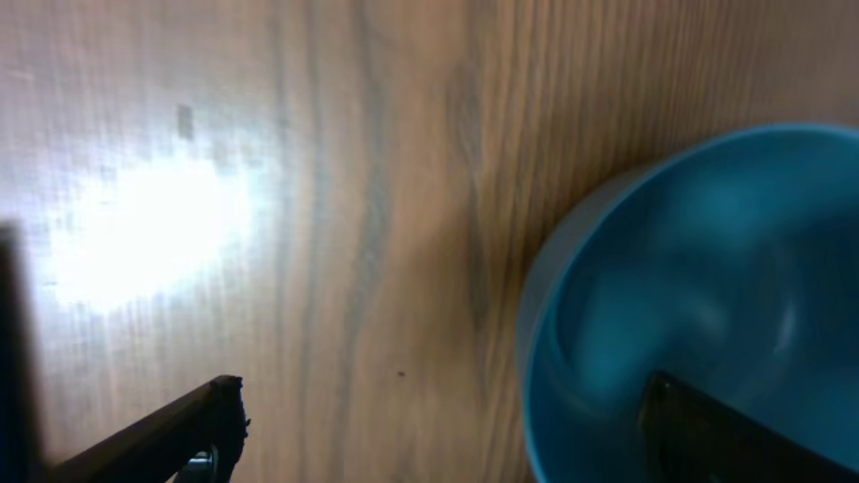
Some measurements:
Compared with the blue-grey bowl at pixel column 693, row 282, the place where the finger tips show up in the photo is lower.
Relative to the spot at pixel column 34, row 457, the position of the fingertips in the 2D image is higher.
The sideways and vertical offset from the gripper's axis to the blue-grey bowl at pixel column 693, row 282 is 127 mm right and 38 mm down.
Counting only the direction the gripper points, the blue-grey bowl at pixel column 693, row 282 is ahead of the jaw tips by 109 mm.
